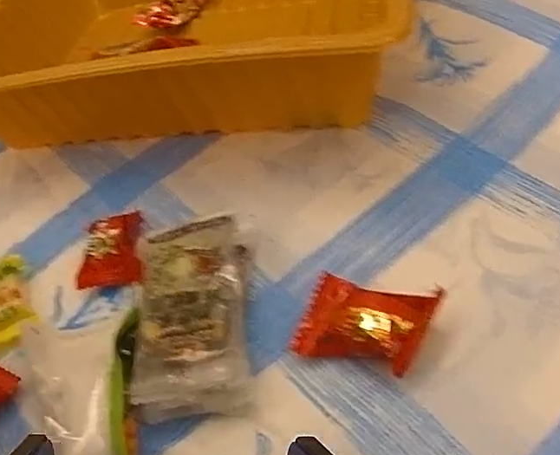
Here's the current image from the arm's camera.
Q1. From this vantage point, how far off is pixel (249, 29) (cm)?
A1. Roughly 39.6 cm.

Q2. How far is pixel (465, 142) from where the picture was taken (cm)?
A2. Pixel (465, 142) sits about 28.8 cm away.

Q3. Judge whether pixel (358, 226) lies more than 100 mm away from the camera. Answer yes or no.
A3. Yes.

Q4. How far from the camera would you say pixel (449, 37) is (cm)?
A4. I'd say 34.4 cm.

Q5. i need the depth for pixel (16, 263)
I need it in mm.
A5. Around 287 mm.

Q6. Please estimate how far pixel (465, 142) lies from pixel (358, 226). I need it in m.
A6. Estimated: 0.068 m.

